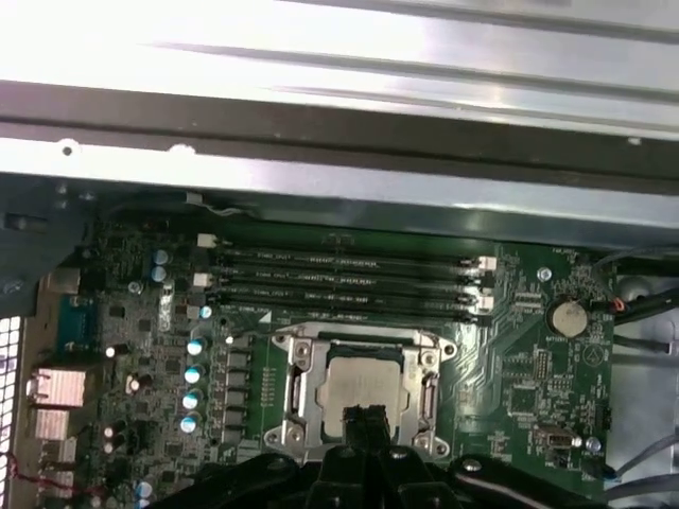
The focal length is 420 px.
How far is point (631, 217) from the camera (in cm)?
8.8
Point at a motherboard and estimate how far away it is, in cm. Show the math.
Pixel: (223, 338)
Endpoints: (53, 362), (609, 362)
Span in pixels = 609 - 53 = 556 px
Actual span ≈ 30.0 cm
Distance from the camera = focal length · actual span / span in pixels = 420 · 30.0 / 556 = 22.7 cm
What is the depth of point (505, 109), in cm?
26.4
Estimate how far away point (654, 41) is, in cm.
26.5
